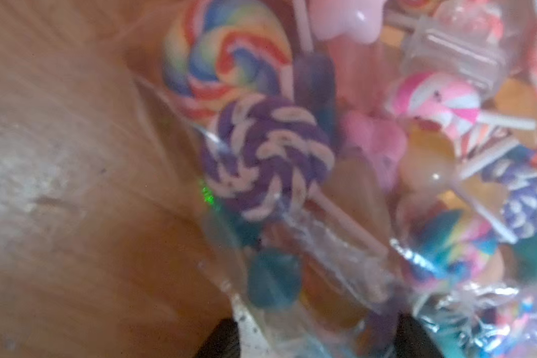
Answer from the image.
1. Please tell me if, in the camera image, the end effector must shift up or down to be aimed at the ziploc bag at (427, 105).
Up
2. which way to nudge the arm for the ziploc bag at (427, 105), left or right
Right
